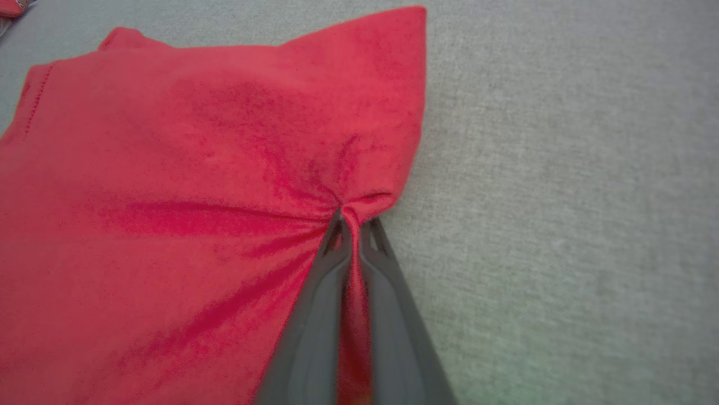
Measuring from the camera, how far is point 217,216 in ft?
0.361

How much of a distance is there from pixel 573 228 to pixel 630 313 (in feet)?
0.098

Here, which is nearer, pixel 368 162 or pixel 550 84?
pixel 368 162

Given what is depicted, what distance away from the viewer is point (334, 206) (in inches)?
4.07

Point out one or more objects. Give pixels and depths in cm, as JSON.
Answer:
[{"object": "garment", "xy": [196, 214], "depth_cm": 11.1}]

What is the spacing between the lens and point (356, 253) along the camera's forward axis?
0.273 ft

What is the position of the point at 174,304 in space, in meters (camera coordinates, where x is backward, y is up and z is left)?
(-0.097, -0.037, 0.065)

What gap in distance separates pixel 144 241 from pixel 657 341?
7.17 inches

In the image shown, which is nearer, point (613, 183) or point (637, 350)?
point (637, 350)

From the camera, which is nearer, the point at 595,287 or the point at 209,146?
the point at 595,287

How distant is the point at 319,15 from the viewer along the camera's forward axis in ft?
0.582

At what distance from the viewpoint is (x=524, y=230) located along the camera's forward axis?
0.314 feet

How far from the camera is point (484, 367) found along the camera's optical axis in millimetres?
81

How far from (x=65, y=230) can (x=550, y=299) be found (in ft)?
0.633

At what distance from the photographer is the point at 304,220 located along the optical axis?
0.104 metres

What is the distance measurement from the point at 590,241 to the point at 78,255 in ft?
0.648

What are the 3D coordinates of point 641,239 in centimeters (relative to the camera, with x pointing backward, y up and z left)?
(-8.9, -1.3, -9.7)

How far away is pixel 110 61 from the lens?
0.132 metres
